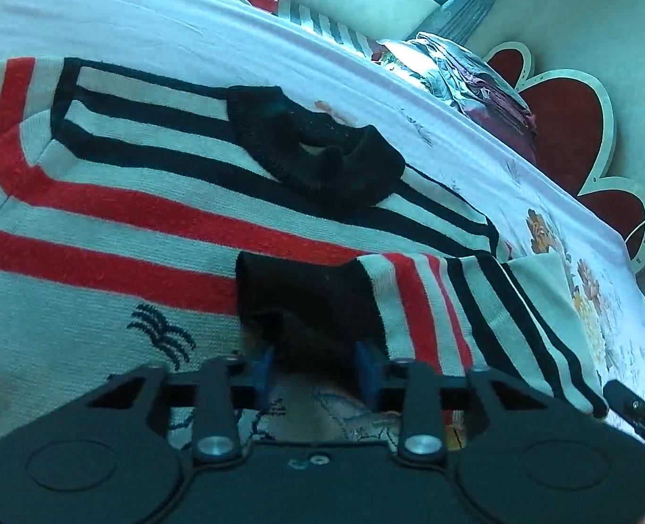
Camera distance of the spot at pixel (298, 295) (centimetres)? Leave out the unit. 16
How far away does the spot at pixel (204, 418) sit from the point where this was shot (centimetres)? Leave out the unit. 7
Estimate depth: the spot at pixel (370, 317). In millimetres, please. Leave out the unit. 173
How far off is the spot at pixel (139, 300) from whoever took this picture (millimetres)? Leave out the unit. 135
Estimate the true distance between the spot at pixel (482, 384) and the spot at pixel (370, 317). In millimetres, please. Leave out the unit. 93
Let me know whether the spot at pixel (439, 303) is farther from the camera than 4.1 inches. Yes.
